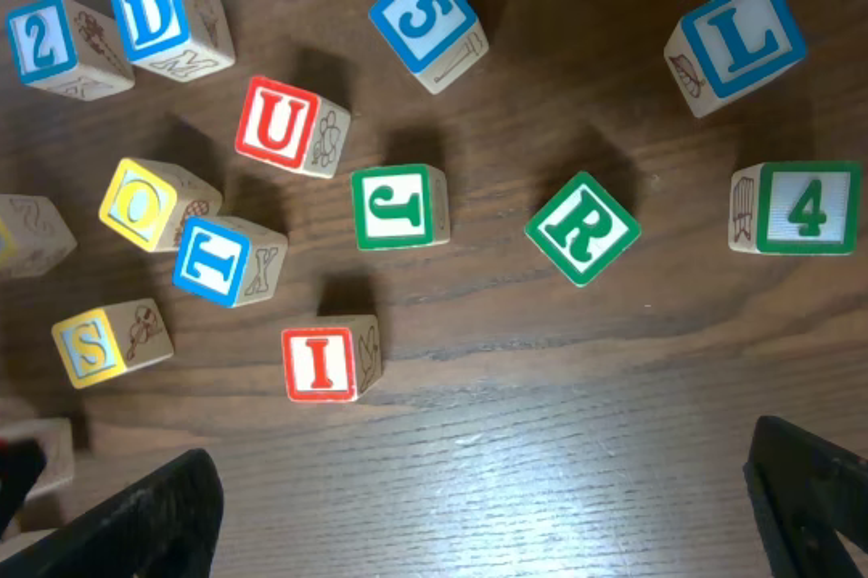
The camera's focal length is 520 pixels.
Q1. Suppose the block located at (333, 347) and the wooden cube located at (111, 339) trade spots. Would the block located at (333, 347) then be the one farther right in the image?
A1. no

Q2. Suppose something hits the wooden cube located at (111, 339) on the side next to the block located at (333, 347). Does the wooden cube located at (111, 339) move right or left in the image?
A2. left

